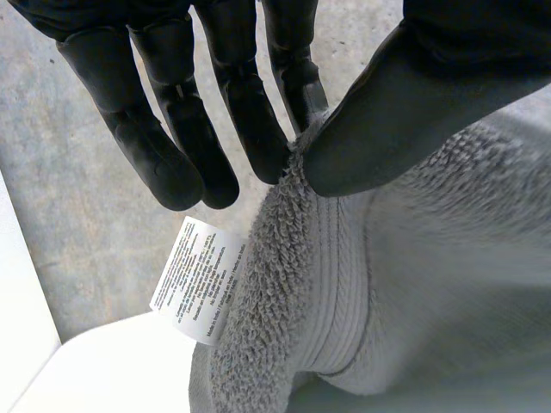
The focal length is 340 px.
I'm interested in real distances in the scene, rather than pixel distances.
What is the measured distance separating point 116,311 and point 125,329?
60mm

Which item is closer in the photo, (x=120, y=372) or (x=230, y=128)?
(x=120, y=372)

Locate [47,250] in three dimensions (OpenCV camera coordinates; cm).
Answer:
(-40.5, 7.4, 59.4)

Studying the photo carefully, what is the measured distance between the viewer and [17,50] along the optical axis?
1.789 ft

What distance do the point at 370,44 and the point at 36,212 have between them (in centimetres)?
69.5

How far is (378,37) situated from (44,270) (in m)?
0.767

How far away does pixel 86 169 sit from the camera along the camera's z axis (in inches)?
23.27

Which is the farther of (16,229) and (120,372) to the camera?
(16,229)

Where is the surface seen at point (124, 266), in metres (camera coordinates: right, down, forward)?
(-0.283, 0.106, 0.626)

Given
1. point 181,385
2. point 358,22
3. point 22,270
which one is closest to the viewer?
point 181,385

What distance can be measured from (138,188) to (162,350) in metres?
0.286

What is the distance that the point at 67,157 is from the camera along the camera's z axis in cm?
58.2

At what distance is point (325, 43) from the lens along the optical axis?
65.5cm

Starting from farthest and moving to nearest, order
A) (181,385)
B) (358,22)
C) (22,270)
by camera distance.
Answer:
1. (358,22)
2. (22,270)
3. (181,385)

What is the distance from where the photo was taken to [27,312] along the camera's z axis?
529 mm

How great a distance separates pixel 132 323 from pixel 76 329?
0.365 ft

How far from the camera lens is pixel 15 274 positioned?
527 mm

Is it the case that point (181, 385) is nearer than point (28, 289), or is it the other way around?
point (181, 385)

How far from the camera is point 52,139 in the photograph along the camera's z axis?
574mm

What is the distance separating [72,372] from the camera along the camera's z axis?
1.592 ft

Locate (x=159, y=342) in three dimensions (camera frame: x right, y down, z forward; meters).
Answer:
(-0.181, 0.206, 0.522)

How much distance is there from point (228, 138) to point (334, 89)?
0.762 ft

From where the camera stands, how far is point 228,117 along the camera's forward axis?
635mm
